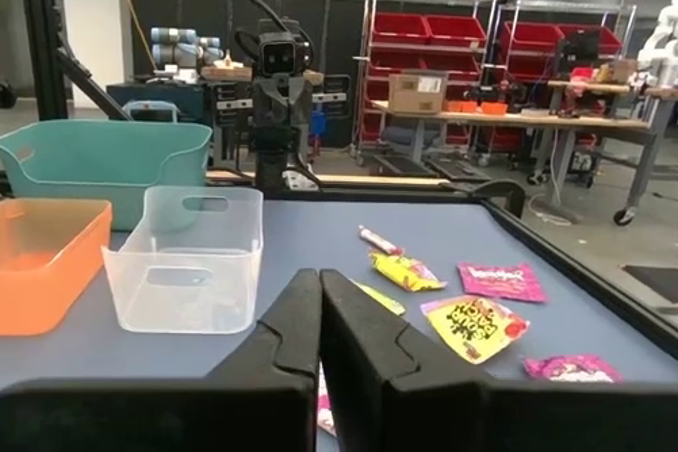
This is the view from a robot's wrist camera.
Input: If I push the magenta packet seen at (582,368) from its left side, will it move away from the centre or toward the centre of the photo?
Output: away from the centre
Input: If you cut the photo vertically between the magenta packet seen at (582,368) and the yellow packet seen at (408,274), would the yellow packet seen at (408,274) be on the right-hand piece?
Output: no
